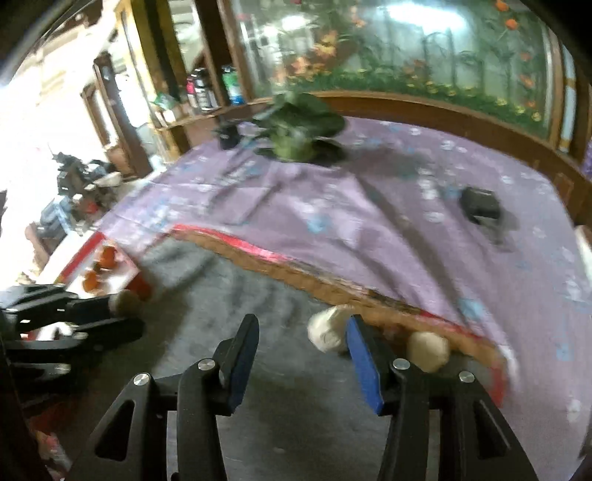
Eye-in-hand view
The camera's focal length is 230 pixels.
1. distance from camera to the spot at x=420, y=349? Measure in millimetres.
113 millimetres
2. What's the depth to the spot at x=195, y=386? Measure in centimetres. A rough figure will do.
6 centimetres
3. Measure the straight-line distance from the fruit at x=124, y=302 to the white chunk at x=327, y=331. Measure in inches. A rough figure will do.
5 inches
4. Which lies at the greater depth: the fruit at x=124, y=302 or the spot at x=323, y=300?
the spot at x=323, y=300
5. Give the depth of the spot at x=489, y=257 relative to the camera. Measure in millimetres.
166 millimetres
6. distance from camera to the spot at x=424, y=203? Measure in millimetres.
231 millimetres
